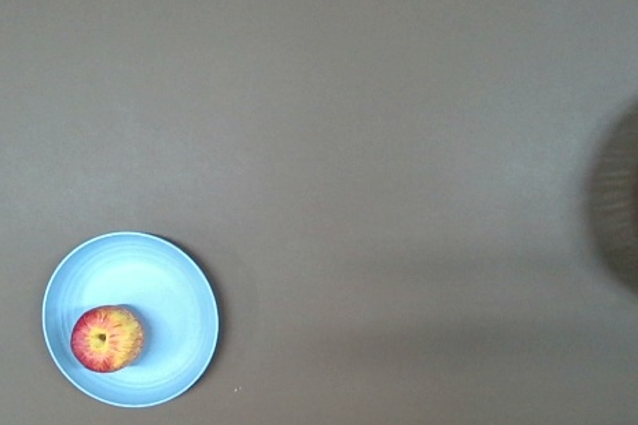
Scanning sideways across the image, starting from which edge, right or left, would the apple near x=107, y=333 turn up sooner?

left

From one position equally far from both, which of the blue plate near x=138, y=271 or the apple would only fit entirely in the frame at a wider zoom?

the blue plate

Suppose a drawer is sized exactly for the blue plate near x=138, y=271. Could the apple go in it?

yes

